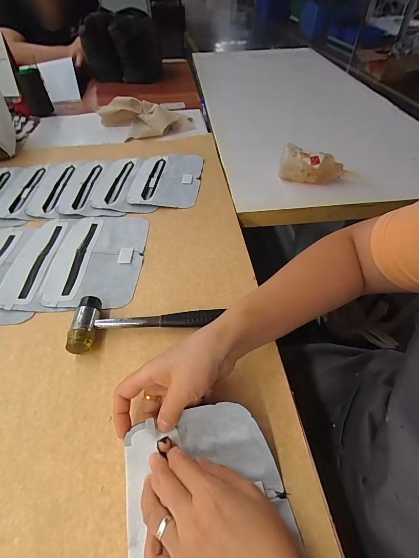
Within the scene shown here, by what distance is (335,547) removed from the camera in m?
0.228

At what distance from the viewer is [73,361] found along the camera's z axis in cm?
34.4

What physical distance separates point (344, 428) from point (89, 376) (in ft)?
1.005

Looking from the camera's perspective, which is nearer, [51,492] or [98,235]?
[51,492]

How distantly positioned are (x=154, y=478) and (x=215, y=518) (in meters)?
0.055

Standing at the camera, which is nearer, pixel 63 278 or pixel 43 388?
pixel 43 388

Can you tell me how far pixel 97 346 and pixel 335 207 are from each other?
453 mm

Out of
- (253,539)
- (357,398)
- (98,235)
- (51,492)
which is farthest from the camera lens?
(98,235)

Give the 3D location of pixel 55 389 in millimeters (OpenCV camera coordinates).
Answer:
(-167, 121, 320)

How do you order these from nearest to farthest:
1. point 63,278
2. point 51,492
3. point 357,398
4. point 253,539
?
point 253,539 → point 51,492 → point 357,398 → point 63,278

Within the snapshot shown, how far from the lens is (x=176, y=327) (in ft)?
1.183

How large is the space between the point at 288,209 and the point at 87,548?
50.5 centimetres

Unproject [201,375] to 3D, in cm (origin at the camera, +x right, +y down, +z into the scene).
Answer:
(-0.7, 8.3, 25.4)

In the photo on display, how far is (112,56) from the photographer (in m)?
0.933

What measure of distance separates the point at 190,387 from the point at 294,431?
117mm

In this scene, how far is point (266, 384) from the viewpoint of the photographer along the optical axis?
1.034ft

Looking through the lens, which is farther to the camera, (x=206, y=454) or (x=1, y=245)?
(x=1, y=245)

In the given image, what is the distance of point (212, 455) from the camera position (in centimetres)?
27.4

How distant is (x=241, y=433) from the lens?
0.866 ft

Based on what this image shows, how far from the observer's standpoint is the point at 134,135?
74.3cm

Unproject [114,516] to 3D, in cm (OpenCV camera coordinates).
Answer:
(-8.1, 20.1, 24.9)

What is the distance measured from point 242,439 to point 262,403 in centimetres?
5.0

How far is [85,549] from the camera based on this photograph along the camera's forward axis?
0.772 ft
